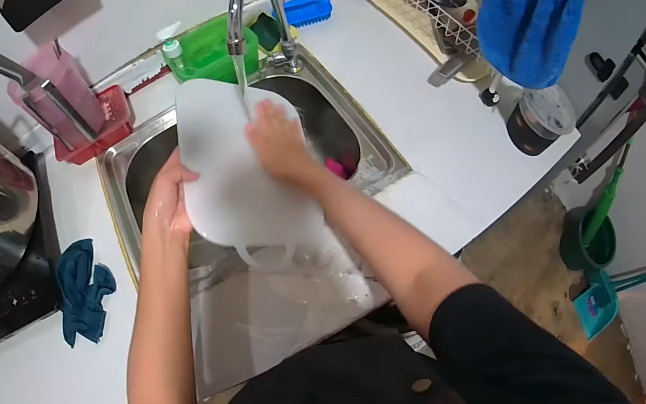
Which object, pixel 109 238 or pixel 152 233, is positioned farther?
pixel 109 238

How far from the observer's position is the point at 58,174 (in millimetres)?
548

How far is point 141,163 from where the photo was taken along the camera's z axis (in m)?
0.566

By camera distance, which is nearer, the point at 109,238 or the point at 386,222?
the point at 386,222

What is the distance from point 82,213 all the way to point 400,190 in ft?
1.819

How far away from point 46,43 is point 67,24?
0.051 meters

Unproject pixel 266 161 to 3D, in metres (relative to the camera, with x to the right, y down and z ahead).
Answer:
(-0.074, -0.054, 0.454)

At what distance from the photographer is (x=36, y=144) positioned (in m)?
0.527

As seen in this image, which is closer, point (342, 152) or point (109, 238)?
point (109, 238)

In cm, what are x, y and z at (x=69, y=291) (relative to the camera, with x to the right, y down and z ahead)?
(-38.8, 14.5, 42.3)

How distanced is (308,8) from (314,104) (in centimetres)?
22.1

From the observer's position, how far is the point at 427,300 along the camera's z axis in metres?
0.303

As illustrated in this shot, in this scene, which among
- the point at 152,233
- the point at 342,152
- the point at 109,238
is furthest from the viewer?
the point at 342,152

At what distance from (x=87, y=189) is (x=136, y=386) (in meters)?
0.409

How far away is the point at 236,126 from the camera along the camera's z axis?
478 millimetres

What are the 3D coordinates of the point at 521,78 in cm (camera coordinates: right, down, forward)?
(33.5, -19.4, 47.2)

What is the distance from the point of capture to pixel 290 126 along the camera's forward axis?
52.9 centimetres

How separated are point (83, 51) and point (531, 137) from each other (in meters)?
0.850

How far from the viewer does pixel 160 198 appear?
366 mm

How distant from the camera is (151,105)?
0.607 m

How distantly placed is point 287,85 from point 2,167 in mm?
581

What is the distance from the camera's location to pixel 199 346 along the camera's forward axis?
0.441m

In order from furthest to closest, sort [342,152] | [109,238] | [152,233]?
[342,152], [109,238], [152,233]
